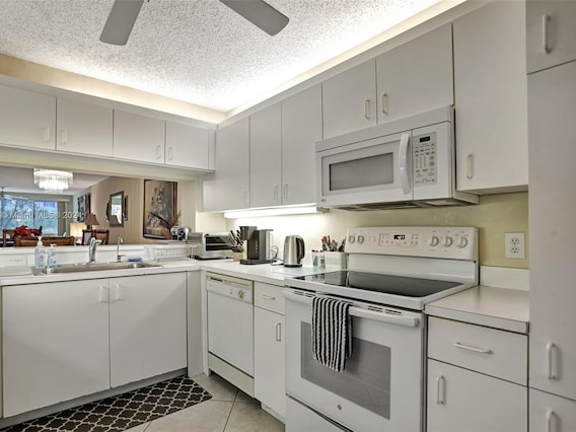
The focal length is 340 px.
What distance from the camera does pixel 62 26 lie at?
2.14m

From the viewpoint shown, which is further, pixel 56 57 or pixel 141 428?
pixel 56 57

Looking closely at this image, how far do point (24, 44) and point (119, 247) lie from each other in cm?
166

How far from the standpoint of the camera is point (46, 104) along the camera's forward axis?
93.8 inches

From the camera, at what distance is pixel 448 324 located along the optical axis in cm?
130

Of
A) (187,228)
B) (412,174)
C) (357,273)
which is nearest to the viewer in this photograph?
(412,174)

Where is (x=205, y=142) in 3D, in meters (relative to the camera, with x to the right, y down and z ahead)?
(-0.79, -0.70, 3.23)

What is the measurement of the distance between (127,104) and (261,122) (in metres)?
1.12

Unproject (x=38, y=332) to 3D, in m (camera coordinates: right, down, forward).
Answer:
(-1.55, 0.72, 2.05)

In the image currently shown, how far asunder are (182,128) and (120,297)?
1571mm

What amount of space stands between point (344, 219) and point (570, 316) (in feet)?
5.05

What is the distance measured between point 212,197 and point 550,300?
2.74 meters

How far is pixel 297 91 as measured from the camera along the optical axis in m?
2.43

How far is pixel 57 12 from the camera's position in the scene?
1997mm

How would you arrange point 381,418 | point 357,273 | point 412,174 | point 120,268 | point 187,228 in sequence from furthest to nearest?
point 187,228, point 120,268, point 357,273, point 412,174, point 381,418

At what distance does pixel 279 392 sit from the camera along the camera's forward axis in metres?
2.01

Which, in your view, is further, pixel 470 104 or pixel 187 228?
pixel 187 228

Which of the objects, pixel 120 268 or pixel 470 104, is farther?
pixel 120 268

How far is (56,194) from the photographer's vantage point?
2806 millimetres

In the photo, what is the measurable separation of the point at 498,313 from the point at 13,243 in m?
3.19

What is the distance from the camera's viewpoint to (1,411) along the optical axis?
192 centimetres

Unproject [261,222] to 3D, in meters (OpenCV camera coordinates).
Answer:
(-0.26, 0.06, 3.24)

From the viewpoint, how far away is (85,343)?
222 centimetres
